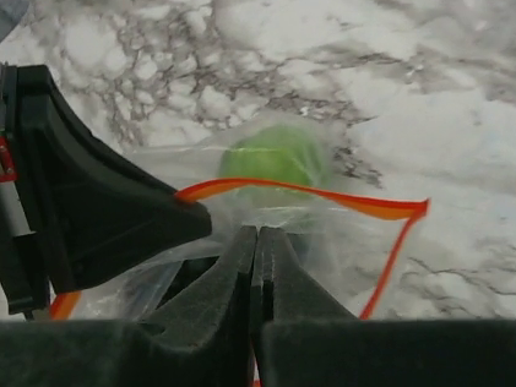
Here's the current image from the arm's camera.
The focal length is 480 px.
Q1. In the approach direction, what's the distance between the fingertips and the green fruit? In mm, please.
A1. about 125mm

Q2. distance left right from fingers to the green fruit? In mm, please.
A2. right 10mm

